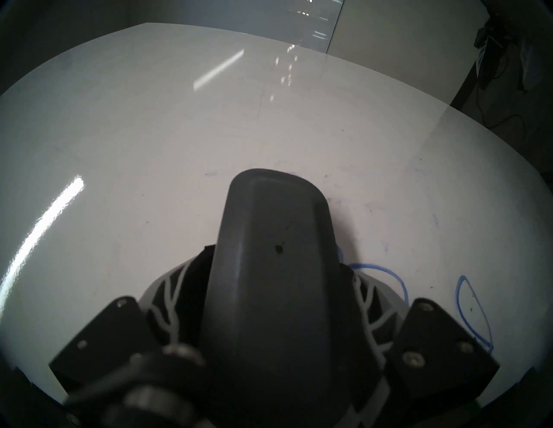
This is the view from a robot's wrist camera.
Prompt: What depth would a depth sensor at the camera report for pixel (183, 20)? Round it.
Response: 145cm

Prompt: What's the straight distance from pixel (108, 275) over to pixel (183, 20)? Round it.
Response: 225cm

Prompt: Which sits closer to the camera, pixel (459, 90) or pixel (222, 323), in this frame?
Response: Pixel (222, 323)

